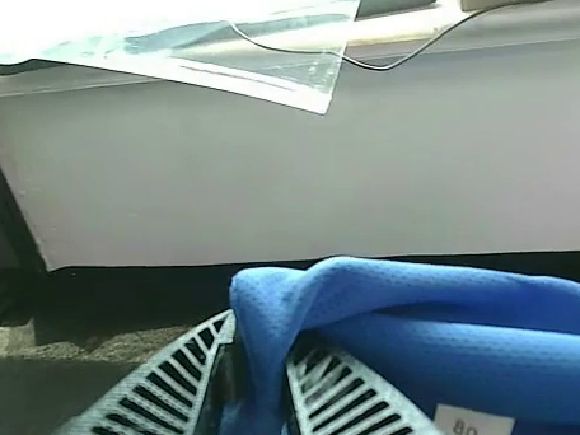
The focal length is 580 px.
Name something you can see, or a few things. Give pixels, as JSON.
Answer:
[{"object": "blue shirt", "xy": [436, 332]}]

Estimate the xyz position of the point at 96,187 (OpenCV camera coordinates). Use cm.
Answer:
(-22.4, -3.4, 67.3)

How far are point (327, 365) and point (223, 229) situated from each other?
57.3 cm

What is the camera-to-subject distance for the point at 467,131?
1.882 feet

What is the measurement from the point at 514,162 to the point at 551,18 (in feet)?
0.477

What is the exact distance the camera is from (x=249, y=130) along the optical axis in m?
0.611

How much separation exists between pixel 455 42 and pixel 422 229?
206 mm

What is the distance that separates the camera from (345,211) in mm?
638

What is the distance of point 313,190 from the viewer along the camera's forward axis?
0.631m

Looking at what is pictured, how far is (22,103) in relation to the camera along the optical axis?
2.086ft

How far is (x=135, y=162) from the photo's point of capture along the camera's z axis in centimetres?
64.9

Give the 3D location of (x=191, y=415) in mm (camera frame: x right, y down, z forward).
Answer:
(-16, 33, 95)

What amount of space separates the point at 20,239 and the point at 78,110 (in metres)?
0.202

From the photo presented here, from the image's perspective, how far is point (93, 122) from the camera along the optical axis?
634mm

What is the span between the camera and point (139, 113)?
24.47 inches
